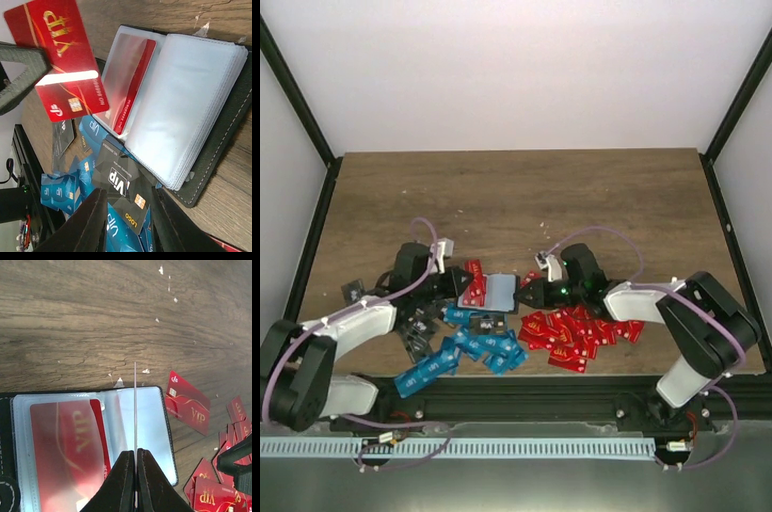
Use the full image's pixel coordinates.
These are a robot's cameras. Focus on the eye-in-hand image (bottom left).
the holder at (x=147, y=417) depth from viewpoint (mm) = 191
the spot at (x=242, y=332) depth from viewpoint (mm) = 418
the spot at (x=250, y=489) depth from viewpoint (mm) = 154
